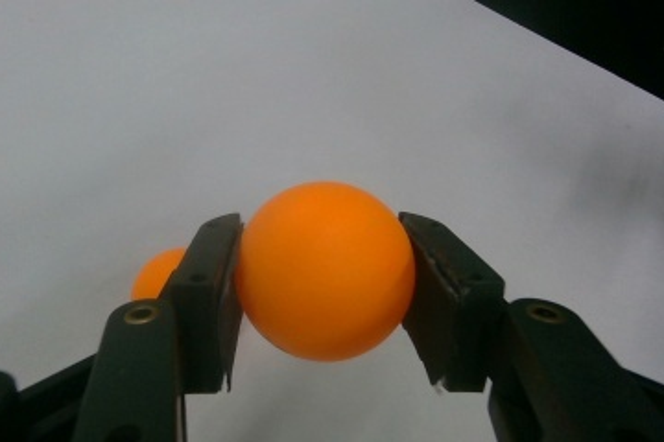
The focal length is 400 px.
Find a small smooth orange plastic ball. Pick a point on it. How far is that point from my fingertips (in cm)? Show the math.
Where the fingertips would meet: at (314, 247), depth ≈ 11.4 cm
Small smooth orange plastic ball: at (325, 267), depth ≈ 6.9 cm
Forward = object depth - fingertip depth = 6.9 - 11.4 = -4.5 cm
Right of the fingertips ≈ -0.2 cm
Down from the fingertips ≈ 0.1 cm
Straight-line distance = √(forward² + right² + down²) = √((-4.5)² + (-0.2)² + 0.1²) = 4.5 cm
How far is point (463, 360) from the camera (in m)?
0.07
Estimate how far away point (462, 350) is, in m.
0.07
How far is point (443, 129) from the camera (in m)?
0.29
